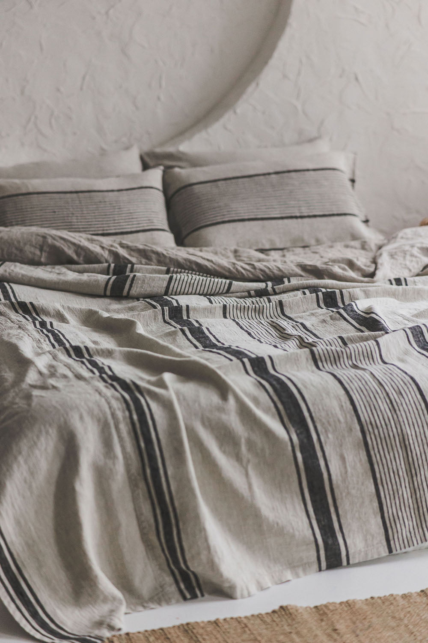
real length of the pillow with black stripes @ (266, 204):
0.64 metres
